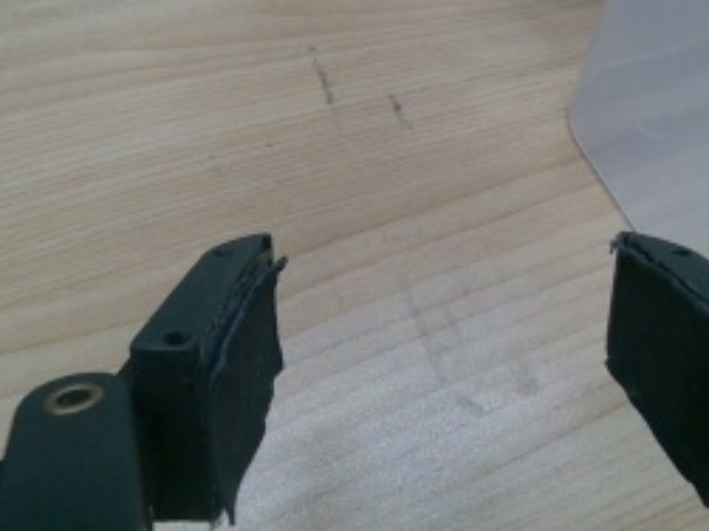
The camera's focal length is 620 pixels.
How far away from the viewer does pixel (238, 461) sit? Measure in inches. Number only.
3.2

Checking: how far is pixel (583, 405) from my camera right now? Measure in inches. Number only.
6.2

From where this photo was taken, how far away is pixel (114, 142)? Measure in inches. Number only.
8.1

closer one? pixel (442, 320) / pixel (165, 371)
pixel (165, 371)

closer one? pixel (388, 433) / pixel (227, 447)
pixel (227, 447)

